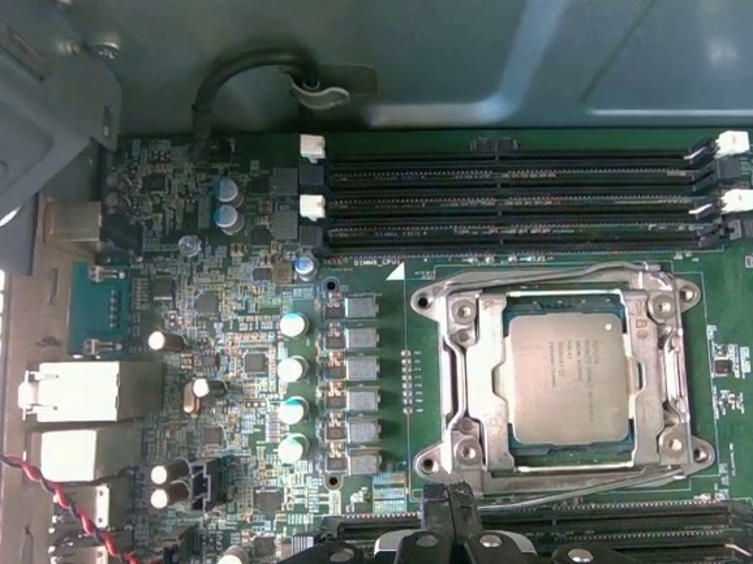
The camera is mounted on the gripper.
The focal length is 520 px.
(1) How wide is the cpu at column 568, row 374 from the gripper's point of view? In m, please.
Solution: 0.044
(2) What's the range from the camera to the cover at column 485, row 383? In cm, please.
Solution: 17.1
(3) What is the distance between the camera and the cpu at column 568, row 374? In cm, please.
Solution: 17.0
